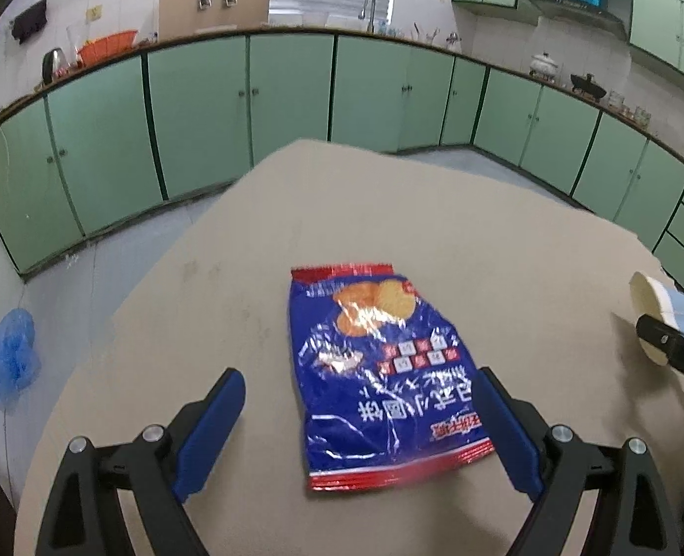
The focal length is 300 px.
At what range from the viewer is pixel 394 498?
0.343ft

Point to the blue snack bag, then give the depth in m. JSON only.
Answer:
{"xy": [387, 383], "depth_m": 0.140}

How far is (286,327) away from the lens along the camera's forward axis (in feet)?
0.571

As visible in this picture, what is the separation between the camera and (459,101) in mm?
1852

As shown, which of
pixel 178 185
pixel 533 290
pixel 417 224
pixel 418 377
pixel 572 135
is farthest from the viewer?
pixel 572 135

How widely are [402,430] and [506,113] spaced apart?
248.6cm

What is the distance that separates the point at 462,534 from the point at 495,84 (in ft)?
8.497

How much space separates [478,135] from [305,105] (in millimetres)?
1558

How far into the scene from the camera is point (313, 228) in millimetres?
251

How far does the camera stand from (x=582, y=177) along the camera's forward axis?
4.986ft

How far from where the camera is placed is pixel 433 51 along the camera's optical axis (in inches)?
56.89

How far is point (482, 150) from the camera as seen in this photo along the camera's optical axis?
7.071ft

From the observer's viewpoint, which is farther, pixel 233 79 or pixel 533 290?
pixel 233 79

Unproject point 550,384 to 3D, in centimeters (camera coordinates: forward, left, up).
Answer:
(14.5, -12.7, -6.4)

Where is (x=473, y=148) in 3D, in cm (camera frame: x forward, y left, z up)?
(222.0, -107.8, 110.3)

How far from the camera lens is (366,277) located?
0.193m

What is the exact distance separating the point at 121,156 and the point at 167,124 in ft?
0.773

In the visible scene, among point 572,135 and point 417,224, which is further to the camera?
point 572,135
